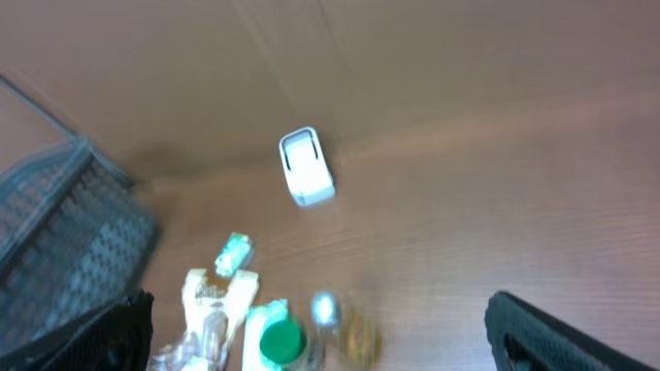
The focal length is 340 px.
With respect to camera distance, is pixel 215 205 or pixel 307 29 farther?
pixel 215 205

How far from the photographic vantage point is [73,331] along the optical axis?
66 millimetres

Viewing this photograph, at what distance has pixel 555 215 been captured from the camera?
0.493 meters

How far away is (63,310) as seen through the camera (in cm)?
59.5

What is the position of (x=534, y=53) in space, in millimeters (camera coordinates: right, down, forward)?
(363, -229, 579)

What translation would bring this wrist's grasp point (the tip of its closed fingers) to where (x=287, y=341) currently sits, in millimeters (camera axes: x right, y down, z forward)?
(-54, 178, 356)

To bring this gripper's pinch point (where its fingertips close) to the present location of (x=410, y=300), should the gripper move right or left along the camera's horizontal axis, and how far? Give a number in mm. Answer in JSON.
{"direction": "right", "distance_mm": 126}

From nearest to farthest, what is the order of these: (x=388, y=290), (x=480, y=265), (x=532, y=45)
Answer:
(x=480, y=265), (x=388, y=290), (x=532, y=45)

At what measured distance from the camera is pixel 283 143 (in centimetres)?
73.0

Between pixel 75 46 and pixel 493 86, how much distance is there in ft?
2.837

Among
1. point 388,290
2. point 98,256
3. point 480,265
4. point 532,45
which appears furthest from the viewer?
point 98,256

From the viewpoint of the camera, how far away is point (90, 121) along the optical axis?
88.9cm

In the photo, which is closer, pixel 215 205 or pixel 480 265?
pixel 480 265

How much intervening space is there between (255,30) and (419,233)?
47.0 centimetres

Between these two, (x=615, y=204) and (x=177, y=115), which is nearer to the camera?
(x=615, y=204)

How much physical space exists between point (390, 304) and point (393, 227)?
138mm

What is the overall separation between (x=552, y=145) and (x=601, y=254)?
206 mm

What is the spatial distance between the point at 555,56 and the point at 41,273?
0.965 metres

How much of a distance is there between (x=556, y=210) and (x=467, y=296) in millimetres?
189

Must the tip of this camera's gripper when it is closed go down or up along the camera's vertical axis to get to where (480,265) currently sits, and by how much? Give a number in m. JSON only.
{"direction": "down", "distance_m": 0.085}

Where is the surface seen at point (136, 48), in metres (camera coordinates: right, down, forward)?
(-0.393, -0.279, 0.684)

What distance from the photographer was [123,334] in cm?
7.9

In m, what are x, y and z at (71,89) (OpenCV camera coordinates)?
(-0.622, -0.231, 0.806)

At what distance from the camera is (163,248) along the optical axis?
815 mm

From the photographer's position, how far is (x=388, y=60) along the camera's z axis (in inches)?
24.74

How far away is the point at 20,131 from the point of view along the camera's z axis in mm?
907

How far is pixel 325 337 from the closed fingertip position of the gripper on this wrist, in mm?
470
